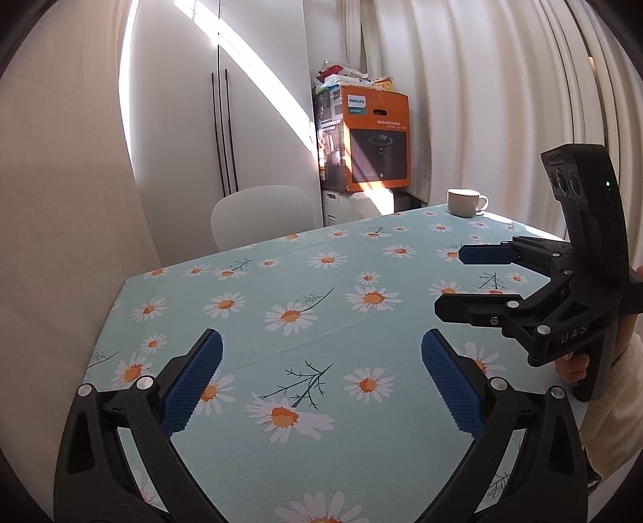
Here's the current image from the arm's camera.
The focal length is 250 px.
Q1. Do you think the daisy-print tablecloth near (257, 314) or the spot at (316, 374) is closer to the camera? Answer in a sentence.
A1. The spot at (316, 374) is closer to the camera.

Q2. Roughly how far is the spot at (179, 215) from the white cup near (463, 202) in the actual scene, in centimeters? Tell me briefly.
A2. Straight line: 118.9 centimetres.

Q3. Give an estimate of the distance between the spot at (187, 392) and the spot at (291, 204). Measure in centimeters. Tell me briefly.
A3. Straight line: 91.4 centimetres.

Q4. how far away is the white cup near (463, 202) from the camera in this shot
Measure in centimeters. Tell me briefly.
A4. 58.7 centimetres or so.

Q5. I want to know how far the spot at (172, 165) is from the camera. Measure in centimeters. Answer in a sentence.
A5. That's 96.2 centimetres.

Q6. Which object has the greater depth, the white chair near (263, 213) or the spot at (187, 392)? Tell me briefly.
A6. Probably the white chair near (263, 213).

Q7. What is the distance between the camera and the spot at (179, 215), in centimeters? Tell me briefly.
A7. About 106.0 centimetres.

